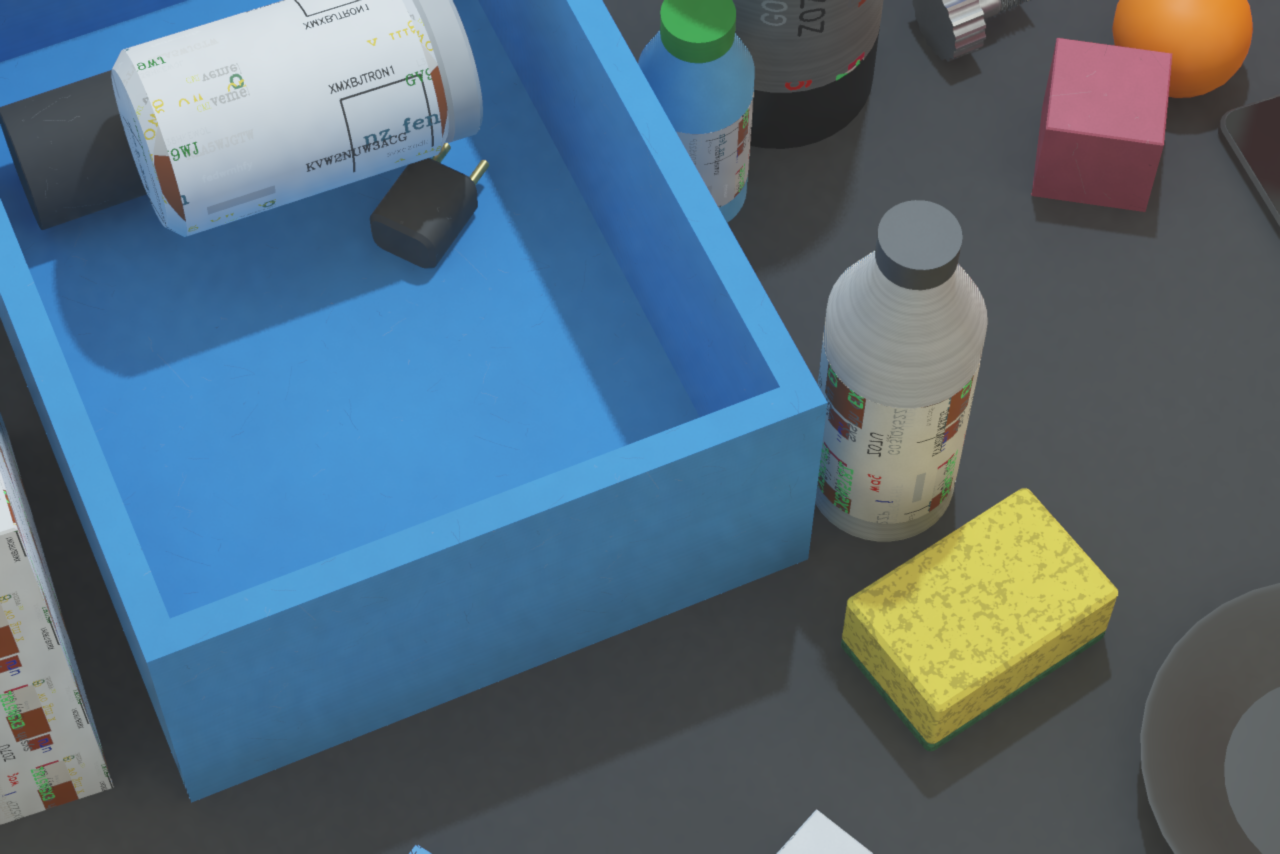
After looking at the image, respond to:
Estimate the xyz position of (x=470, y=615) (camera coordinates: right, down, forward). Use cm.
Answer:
(-6.3, 7.0, 105.1)

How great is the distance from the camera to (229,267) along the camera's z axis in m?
1.20

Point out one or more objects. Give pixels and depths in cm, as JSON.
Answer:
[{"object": "bottle", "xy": [899, 377], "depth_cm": 103.6}, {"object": "cylinder", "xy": [71, 150], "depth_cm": 117.2}]

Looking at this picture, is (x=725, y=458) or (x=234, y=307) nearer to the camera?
(x=725, y=458)

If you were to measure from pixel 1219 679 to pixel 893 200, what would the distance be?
260mm

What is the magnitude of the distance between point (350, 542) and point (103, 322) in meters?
0.15

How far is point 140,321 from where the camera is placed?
118.7cm

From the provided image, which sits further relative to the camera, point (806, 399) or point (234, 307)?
point (234, 307)

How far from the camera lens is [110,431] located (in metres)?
1.16

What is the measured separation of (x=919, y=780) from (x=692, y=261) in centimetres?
21.7

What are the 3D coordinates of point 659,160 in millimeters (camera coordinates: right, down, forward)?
(7, -102, 1087)

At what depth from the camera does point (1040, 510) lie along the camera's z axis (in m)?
1.10

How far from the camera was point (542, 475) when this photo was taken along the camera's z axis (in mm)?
1151

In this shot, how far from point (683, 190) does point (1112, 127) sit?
0.695 ft

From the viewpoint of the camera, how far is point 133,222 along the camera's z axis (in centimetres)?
121.3

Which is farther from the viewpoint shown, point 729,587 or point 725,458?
point 729,587

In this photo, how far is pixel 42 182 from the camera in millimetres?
1171

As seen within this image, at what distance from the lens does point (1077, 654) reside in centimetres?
111.2
